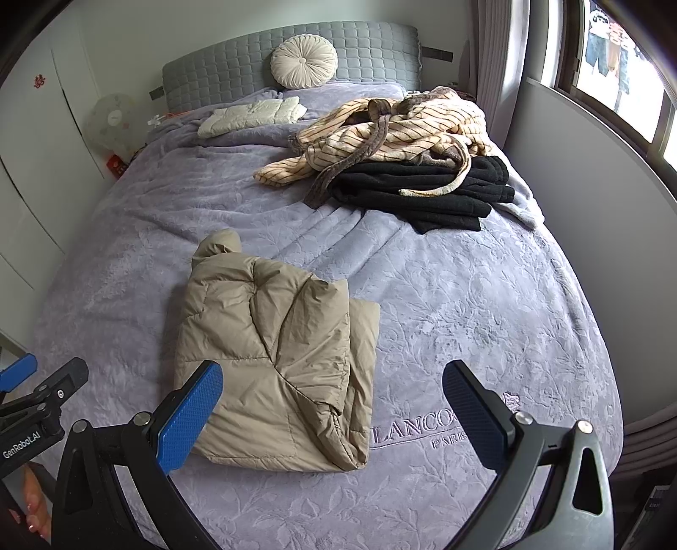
Operator: Pixel (466, 214) is it farther from camera than pixel (205, 194)?
Robot: No.
Operator: What's the distance to pixel (305, 81) from the camera position?
Robot: 117.3 centimetres.
Operator: Pixel (331, 117) is how far from the camera?
Robot: 80.6 centimetres.
Operator: the depth at pixel (386, 499)?
Robot: 31.0 centimetres.
Operator: How far is pixel (521, 319) from me, looking through this camera?
Robot: 47.4 centimetres.
Operator: what is distance of pixel (425, 232) to the camera
Robot: 58.9 centimetres.
